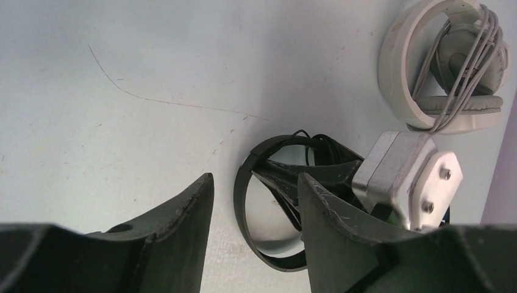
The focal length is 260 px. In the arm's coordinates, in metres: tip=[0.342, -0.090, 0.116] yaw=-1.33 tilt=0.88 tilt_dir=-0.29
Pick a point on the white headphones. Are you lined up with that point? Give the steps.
White headphones: at (460, 112)
Going straight down, the gripper lands at: (195, 150)
Error right in the image ≈ 0.329 m
Error up in the image ≈ 0.032 m
Image right, in the arm's axes = (cos(yaw), sin(yaw)) = (cos(-1.33), sin(-1.33)) = (0.238, -0.971)
Image up, in the arm's axes = (-sin(yaw), cos(yaw)) = (0.971, 0.238)
Move = error right * image right + error up * image up = 0.329 * (0.238, -0.971) + 0.032 * (0.971, 0.238) = (0.109, -0.312) m
Target = tip + move = (0.342, -0.090) + (0.109, -0.312) = (0.451, -0.402) m
Length of the move = sqrt(0.109^2 + (-0.312)^2) = 0.330 m
Lined up (within 0.02 m)? 0.330 >= 0.02, so no
